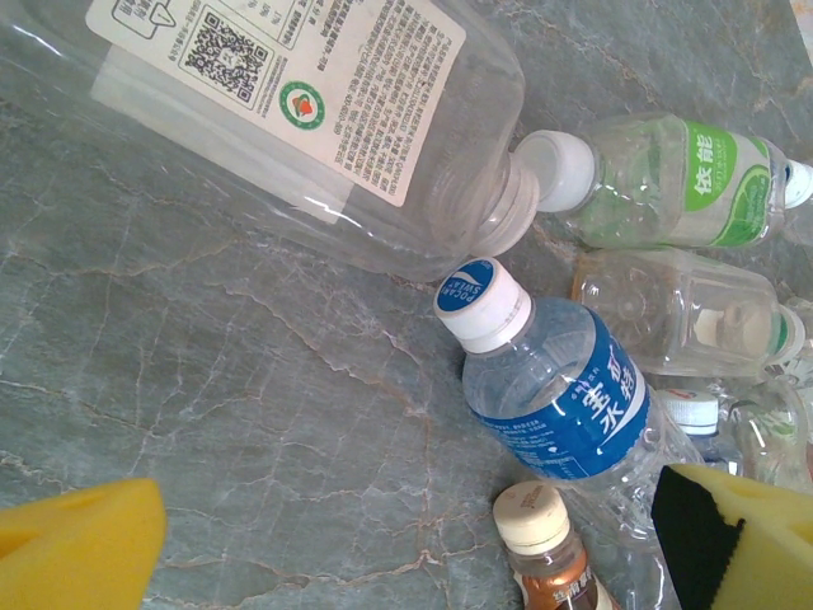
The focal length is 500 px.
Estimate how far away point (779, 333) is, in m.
0.26
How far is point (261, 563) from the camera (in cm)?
18.2
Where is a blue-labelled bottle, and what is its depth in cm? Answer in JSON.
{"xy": [559, 388], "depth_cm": 17.4}
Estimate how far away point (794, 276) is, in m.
0.40
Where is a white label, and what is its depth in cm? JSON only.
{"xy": [318, 115], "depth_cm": 13.0}
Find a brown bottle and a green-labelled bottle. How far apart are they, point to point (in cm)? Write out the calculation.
Brown bottle: pixel (545, 547), depth ~ 21.7 cm
Green-labelled bottle: pixel (673, 178), depth ~ 20.9 cm
Difference in the image plane ~ 16.7 cm
Depth difference = 21.7 - 20.9 = 0.8 cm
Total distance = sqrt(difference in the image plane**2 + depth difference**2) = sqrt(16.7**2 + 0.8**2) = 16.7 cm
